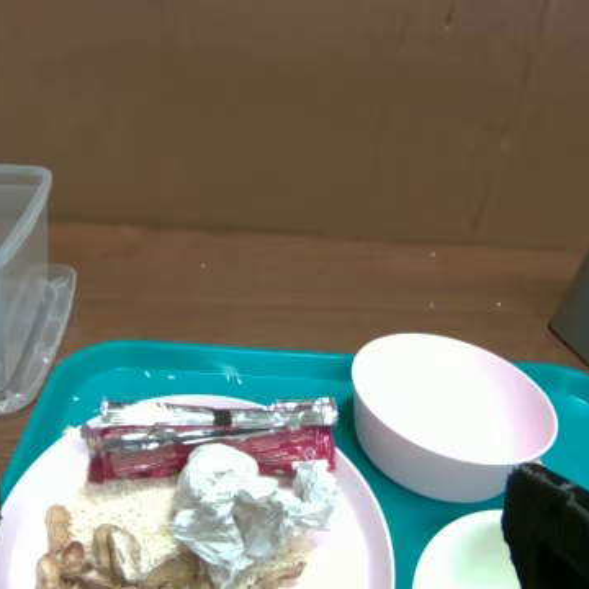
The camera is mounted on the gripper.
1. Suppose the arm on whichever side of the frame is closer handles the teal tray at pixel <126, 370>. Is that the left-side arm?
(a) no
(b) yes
b
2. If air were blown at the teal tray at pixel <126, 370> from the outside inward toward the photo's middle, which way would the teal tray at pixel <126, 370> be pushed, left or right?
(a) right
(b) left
a
